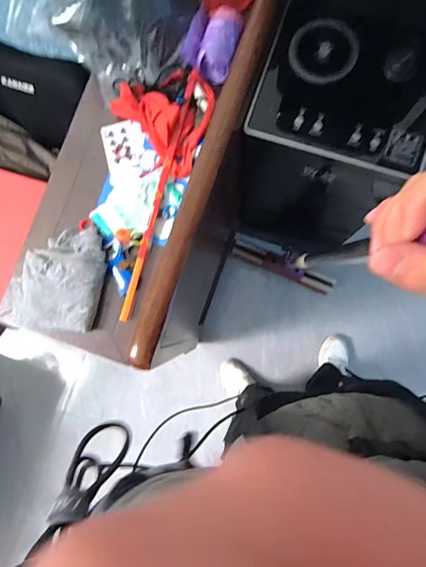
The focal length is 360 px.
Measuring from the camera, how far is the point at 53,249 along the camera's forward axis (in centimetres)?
60.0

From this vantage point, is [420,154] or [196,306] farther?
[196,306]

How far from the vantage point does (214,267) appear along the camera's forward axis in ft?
3.55

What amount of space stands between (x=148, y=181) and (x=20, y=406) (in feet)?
3.90

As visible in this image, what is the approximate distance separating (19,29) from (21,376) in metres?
1.20

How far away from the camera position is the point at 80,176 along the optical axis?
646mm

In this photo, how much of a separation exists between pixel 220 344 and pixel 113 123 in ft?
2.71

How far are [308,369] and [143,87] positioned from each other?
101.1 cm

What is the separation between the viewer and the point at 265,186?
3.776 ft

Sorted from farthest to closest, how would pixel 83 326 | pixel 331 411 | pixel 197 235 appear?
pixel 197 235 > pixel 83 326 > pixel 331 411

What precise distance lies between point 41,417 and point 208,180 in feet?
4.46

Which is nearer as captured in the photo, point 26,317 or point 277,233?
point 26,317

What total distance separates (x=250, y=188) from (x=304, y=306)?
44.5 centimetres

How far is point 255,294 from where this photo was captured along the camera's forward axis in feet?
4.14

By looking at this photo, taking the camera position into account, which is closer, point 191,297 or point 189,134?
point 189,134

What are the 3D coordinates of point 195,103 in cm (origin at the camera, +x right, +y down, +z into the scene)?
(-3.1, -31.7, 63.5)

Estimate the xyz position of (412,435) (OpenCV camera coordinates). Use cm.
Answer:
(19.9, 15.1, 35.0)

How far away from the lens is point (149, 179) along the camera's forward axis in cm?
63.0

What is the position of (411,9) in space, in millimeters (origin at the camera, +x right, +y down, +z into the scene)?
(386, -533, 699)

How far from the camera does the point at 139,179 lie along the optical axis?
2.069 ft

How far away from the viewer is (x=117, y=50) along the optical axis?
23.79 inches

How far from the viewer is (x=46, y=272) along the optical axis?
1.929 ft

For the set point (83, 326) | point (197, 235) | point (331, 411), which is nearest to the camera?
point (331, 411)
